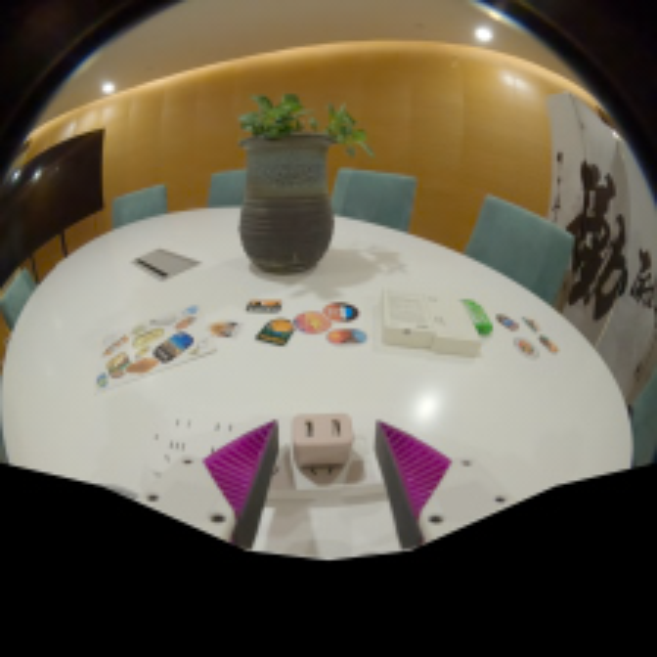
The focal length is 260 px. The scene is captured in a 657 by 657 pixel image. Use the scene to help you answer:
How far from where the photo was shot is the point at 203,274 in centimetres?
53.1

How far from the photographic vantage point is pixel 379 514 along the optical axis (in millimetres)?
169

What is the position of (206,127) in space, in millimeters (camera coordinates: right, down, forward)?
(-1495, -2446, 2102)

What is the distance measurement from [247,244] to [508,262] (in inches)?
40.21

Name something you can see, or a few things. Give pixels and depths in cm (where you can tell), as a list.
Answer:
- green leafy plant (300, 121)
- charger (318, 447): 15.3 cm
- warm wood-toned wall (412, 112)

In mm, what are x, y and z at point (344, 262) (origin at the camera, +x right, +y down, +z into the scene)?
(37, -154, 597)

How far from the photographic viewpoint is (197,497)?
2.75 inches

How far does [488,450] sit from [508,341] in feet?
0.790

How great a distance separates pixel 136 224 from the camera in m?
1.240

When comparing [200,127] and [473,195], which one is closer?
[473,195]

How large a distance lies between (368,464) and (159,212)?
1.986m

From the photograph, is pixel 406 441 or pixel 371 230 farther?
pixel 371 230

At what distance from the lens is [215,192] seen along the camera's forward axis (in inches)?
57.40

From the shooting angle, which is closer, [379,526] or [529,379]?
[379,526]

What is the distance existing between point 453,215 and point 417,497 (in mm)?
2516

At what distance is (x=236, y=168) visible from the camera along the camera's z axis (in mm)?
2562

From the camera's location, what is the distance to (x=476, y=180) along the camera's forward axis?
1.709 meters

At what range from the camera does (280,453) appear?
187 mm
